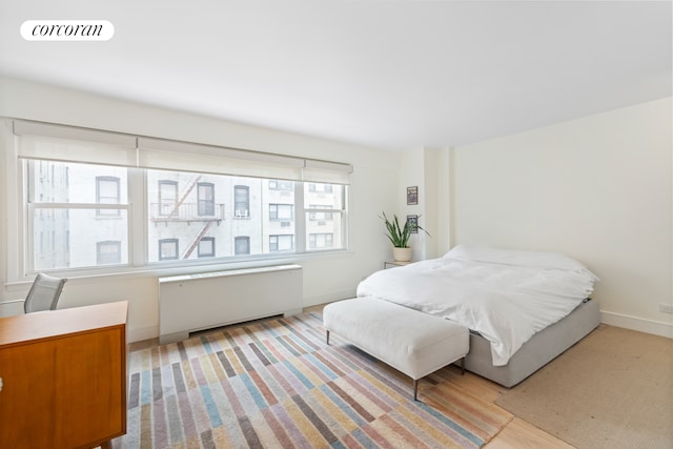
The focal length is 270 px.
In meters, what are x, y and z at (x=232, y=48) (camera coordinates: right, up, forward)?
(-0.73, 1.24, 1.94)

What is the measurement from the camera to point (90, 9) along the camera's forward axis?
158cm

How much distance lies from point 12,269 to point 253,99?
2.57m

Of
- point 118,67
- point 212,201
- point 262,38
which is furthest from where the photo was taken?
point 212,201

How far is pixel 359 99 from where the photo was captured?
2.78 m

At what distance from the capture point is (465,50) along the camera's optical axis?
199cm

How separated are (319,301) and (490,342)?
252 centimetres

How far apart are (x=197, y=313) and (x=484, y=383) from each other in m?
2.79

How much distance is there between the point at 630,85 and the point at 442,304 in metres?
2.65

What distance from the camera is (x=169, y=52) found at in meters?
1.96

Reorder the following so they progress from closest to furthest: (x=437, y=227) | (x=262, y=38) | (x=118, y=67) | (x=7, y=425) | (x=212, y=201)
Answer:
1. (x=7, y=425)
2. (x=262, y=38)
3. (x=118, y=67)
4. (x=212, y=201)
5. (x=437, y=227)

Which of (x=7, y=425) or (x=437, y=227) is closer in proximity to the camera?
(x=7, y=425)

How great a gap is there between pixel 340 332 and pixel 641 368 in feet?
8.17

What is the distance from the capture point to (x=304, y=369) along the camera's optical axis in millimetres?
2322

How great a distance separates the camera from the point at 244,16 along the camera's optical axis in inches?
64.4

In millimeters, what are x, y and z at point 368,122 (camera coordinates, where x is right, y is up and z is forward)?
(403, 1282, 3445)

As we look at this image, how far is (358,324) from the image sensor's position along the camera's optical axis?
2346 millimetres

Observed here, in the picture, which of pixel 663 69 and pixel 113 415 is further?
pixel 663 69

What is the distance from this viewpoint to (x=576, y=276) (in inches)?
114

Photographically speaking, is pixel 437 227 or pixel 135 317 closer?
pixel 135 317

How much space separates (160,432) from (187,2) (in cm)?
249

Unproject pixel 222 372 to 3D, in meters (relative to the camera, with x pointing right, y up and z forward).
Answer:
(-0.95, -1.23, 2.28)

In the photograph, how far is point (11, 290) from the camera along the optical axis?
233 centimetres
